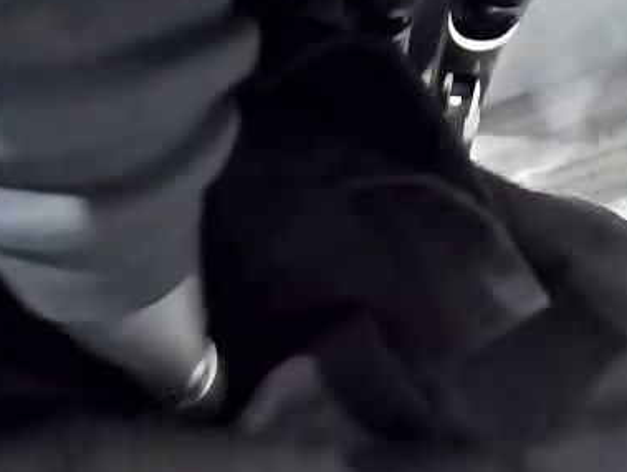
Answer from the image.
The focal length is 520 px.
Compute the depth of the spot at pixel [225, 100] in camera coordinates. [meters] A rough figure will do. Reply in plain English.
The spot at pixel [225, 100] has a depth from the camera of 0.06 m.
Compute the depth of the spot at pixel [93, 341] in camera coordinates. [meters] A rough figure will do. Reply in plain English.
The spot at pixel [93, 341] has a depth from the camera of 0.07 m.
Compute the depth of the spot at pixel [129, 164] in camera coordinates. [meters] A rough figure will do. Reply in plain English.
The spot at pixel [129, 164] has a depth from the camera of 0.06 m.
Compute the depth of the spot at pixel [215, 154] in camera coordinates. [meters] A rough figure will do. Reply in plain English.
The spot at pixel [215, 154] has a depth from the camera of 0.07 m.
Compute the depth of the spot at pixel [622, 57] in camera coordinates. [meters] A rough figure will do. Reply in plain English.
The spot at pixel [622, 57] has a depth from the camera of 0.43 m.
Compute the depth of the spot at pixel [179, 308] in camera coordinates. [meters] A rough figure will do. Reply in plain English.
The spot at pixel [179, 308] has a depth from the camera of 0.08 m.
